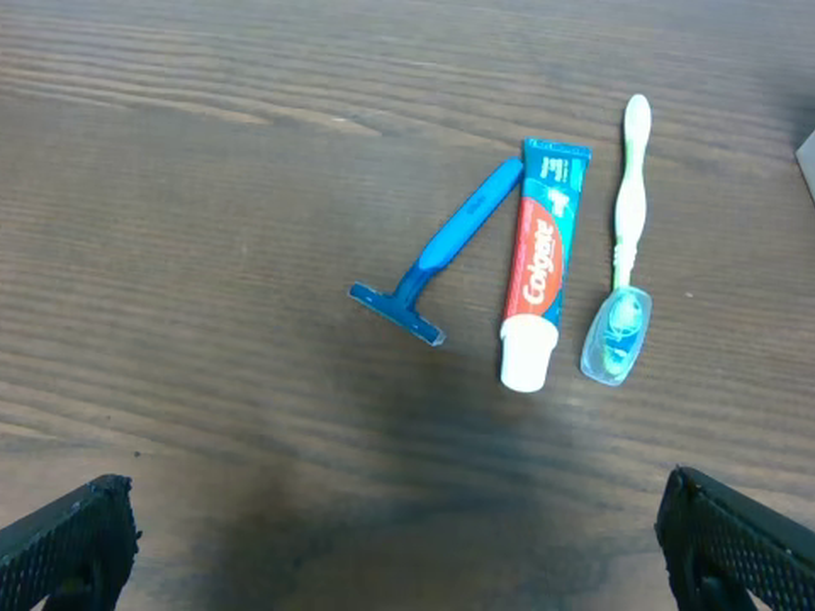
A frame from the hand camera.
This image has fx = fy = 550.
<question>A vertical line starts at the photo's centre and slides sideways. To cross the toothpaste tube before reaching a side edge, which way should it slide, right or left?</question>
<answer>right</answer>
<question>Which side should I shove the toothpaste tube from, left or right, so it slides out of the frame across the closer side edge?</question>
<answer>left</answer>
